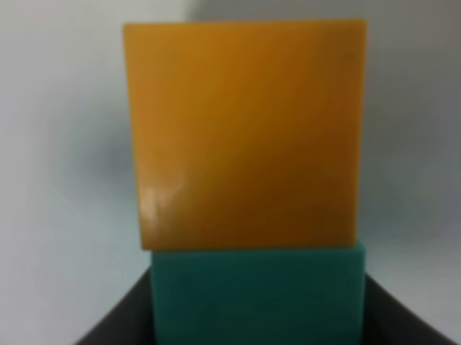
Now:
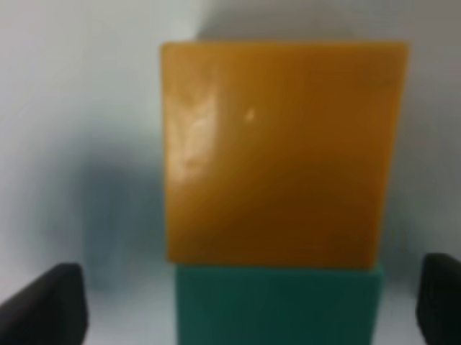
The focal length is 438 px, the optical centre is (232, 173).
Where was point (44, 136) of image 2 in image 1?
[32, 114]
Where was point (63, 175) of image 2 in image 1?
[51, 147]
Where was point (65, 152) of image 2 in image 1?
[51, 127]
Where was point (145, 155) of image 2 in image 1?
[119, 127]
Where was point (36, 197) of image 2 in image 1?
[30, 166]
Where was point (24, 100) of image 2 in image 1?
[14, 83]
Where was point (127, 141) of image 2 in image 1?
[103, 116]
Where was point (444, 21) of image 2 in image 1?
out of view
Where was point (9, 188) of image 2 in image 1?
[7, 159]
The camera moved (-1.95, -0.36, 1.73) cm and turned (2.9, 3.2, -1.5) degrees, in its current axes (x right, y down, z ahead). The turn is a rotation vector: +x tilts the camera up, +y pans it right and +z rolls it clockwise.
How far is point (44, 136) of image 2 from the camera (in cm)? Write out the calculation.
Match in image 1: (32, 114)
Lens distortion: small
Corrected for the turn = (32, 114) rotated by (-2.9, -3.2, 1.5) degrees = (4, 129)
Shift in x = 4 - 44 = -40 px
Pixels from centre = 4 - 232 = -228 px
Depth = (focal length × move right - pixels from centre × move ahead) / shift = (438 × (-1.95) - (-228) × 1.73) / (-40) = (-854.1 - (-394.44)) / (-40) = -459.66 / (-40) = 11.5 cm
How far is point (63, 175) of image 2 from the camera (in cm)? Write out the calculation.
Match in image 1: (51, 147)
Lens distortion: small
Corrected for the turn = (51, 147) rotated by (-2.9, -3.2, 1.5) degrees = (23, 164)
Shift in x = 23 - 63 = -40 px
Pixels from centre = 23 - 232 = -209 px
Depth = (focal length × move right - pixels from centre × move ahead) / shift = (438 × (-1.95) - (-209) × 1.73) / (-40) = (-854.1 - (-361.57)) / (-40) = -492.53 / (-40) = 12.3 cm
